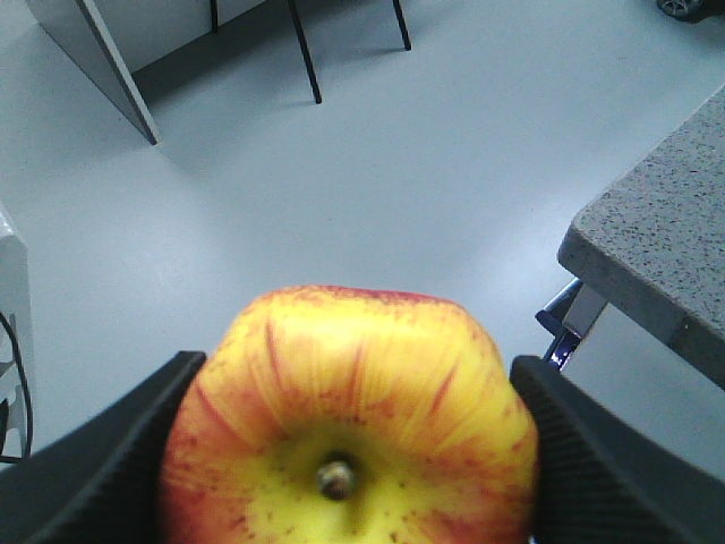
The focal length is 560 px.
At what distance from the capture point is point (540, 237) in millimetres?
1350

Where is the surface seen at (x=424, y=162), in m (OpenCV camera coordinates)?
(0.157, -0.233, 1.496)

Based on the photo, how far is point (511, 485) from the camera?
0.089 meters

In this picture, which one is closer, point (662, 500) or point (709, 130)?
point (662, 500)

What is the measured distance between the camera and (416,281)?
1.301 meters

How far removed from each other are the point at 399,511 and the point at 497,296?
1.219 metres

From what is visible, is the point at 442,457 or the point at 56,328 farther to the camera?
the point at 56,328

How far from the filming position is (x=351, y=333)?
9.2 cm

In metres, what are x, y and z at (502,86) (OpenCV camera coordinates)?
(0.398, -0.474, 1.640)

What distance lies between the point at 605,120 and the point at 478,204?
0.459m

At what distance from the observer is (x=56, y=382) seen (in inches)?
48.29

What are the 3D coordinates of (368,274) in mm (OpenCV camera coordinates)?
(9, 59, 1322)

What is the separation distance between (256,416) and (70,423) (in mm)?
1278

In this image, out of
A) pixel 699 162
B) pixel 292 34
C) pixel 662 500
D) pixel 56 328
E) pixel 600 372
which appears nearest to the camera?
pixel 662 500

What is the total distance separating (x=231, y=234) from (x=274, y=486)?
53.34 inches

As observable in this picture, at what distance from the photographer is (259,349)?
93 mm

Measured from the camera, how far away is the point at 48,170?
5.034 feet

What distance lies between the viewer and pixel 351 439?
90mm

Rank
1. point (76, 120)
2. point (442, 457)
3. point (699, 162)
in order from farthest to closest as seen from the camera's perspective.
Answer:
point (76, 120) > point (699, 162) > point (442, 457)

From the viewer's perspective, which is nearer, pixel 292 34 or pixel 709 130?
pixel 709 130

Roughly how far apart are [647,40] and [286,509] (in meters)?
1.977

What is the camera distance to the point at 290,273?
133.8cm

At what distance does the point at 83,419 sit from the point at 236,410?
1273 mm
